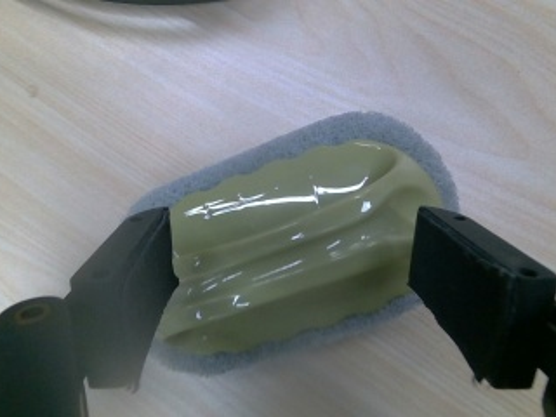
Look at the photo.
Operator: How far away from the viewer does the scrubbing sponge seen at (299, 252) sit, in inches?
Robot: About 4.6 in.
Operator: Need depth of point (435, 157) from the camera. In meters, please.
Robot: About 0.161 m.
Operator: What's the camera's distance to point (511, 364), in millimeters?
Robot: About 72 mm.
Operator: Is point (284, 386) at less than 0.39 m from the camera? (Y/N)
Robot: Y.
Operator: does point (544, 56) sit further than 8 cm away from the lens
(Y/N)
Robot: Y.
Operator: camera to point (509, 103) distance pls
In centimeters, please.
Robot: About 16.0 cm.
